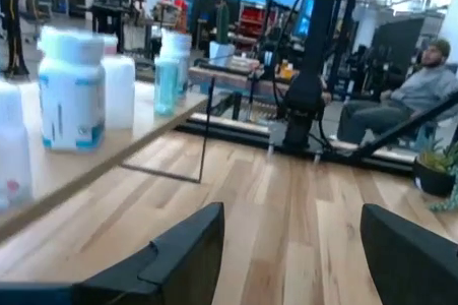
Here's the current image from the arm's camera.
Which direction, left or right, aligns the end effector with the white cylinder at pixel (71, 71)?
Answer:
Easy: left.
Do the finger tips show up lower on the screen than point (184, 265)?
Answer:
Nope.
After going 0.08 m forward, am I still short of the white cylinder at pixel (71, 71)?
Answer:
Yep
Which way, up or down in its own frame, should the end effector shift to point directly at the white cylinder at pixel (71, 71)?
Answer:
You'd move up.
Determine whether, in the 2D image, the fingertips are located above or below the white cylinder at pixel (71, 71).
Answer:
In the 2D image, the fingertips are below the white cylinder at pixel (71, 71).
